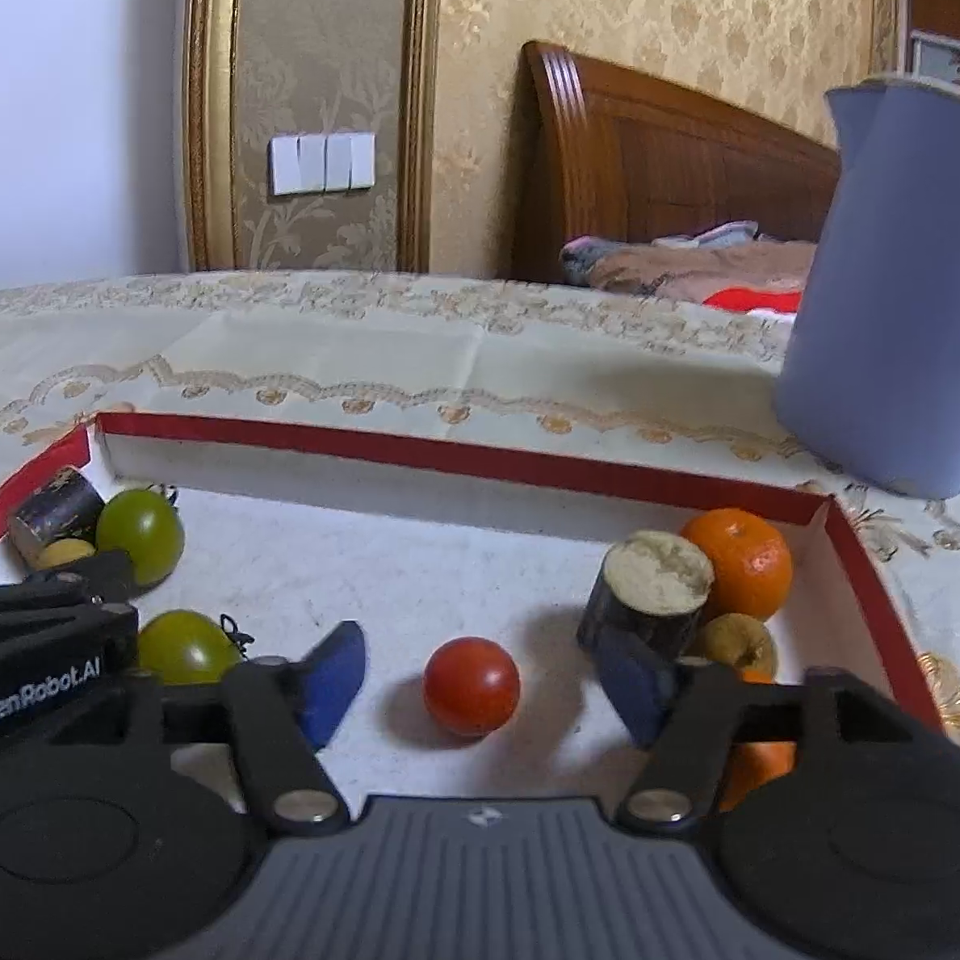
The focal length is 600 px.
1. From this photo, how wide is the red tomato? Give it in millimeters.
26 mm.
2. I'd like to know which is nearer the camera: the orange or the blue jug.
The orange.
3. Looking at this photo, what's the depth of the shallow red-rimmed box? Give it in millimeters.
222 mm.
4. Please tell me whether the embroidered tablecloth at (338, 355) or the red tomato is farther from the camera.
The embroidered tablecloth.
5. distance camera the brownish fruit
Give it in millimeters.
157 mm.
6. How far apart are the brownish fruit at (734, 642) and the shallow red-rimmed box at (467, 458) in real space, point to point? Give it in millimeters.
115 mm.
